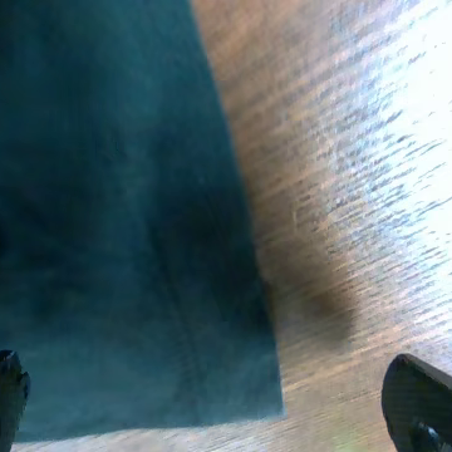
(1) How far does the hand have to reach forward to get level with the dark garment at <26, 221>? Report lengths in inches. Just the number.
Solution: 0.5
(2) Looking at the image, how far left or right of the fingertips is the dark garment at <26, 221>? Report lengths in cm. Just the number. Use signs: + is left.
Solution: 4.0
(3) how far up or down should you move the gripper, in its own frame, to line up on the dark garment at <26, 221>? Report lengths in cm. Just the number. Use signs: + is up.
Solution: 3.4
